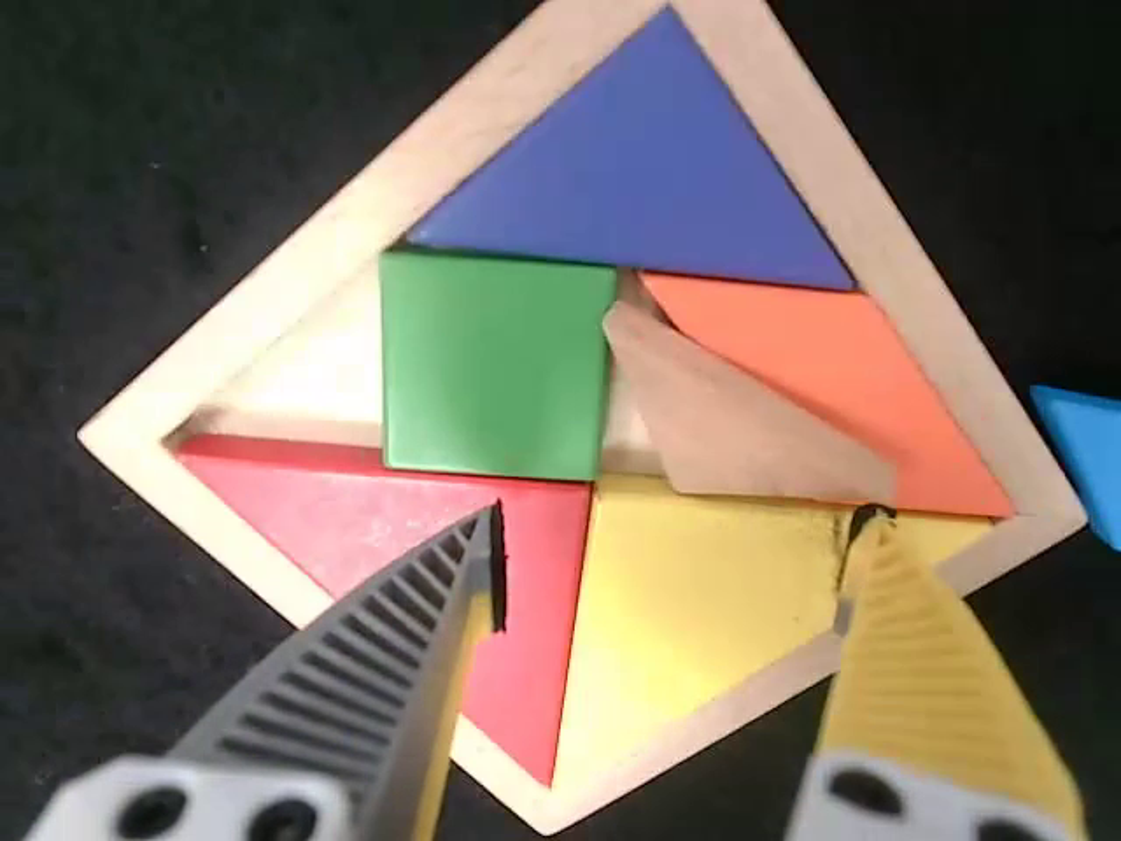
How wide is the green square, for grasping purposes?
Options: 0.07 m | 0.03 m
0.03 m
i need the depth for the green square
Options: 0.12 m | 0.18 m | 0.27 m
0.12 m
